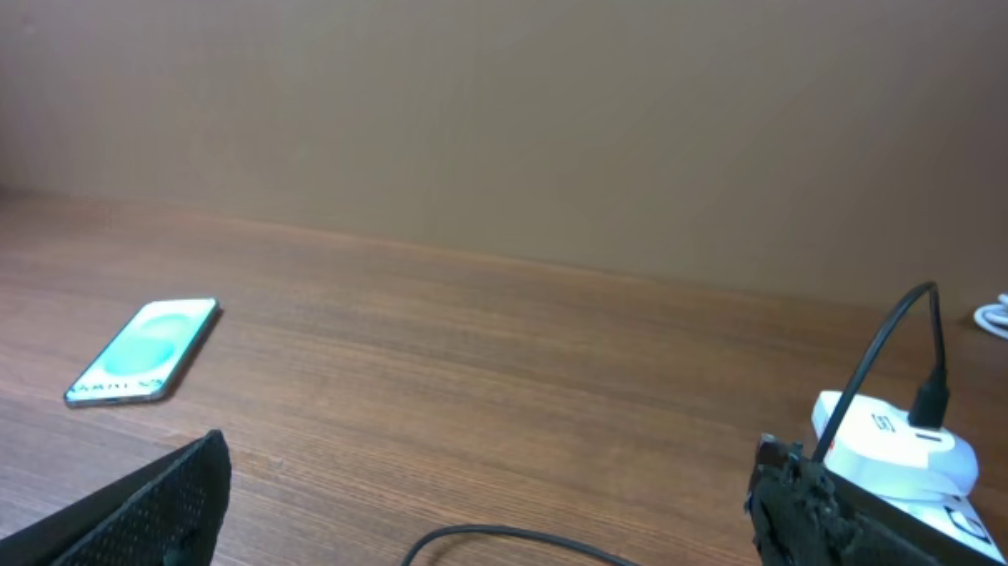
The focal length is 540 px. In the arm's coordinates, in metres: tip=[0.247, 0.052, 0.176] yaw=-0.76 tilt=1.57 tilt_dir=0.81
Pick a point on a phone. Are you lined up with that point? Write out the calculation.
Phone: at (147, 355)
Spot straight below the gripper: below the picture
Error right in the picture ≈ -0.273 m
Error up in the picture ≈ 0.288 m
Picture right, in the arm's axes = (cos(yaw), sin(yaw)) = (cos(-0.76), sin(-0.76)) = (0.725, -0.689)
Picture up, in the arm's axes = (-sin(yaw), cos(yaw)) = (0.689, 0.725)
Move = error right * picture right + error up * picture up = -0.273 * (0.725, -0.689) + 0.288 * (0.689, 0.725) = (0.001, 0.397) m
Goal = tip + move = (0.247, 0.052) + (0.001, 0.397) = (0.248, 0.449) m
Distance to move = sqrt(0.001^2 + 0.397^2) = 0.397 m
Lined up (within 0.02 m)? 0.397 >= 0.02, so no
